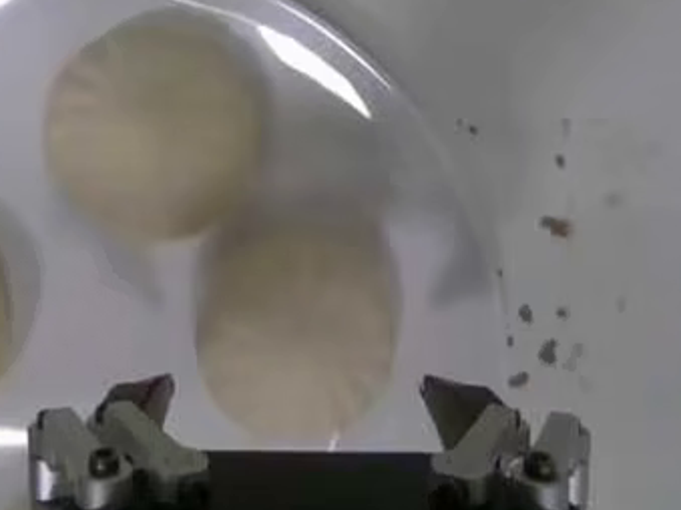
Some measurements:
Which of the steamed baozi near (155, 123) and point (661, 229) is at the front, depth-wise?
The steamed baozi near (155, 123)
Along the viewing direction, how far away is point (551, 11)? (Unit: centimeters) Roughly is fine.
About 31 cm
How far is it from the steamed baozi near (155, 123) over to point (97, 344)? (Unit: centimeters) Roughly is fine.
About 9 cm
What's the depth to point (511, 215)? (Unit: centimeters) Roughly is fine.
About 31 cm
